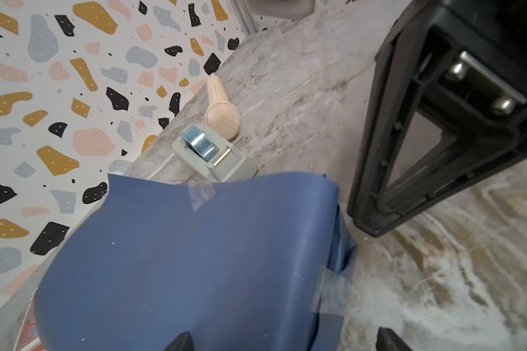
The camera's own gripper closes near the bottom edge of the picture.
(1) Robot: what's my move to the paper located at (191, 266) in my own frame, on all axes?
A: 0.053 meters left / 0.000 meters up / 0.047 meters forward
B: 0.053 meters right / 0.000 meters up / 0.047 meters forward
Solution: A
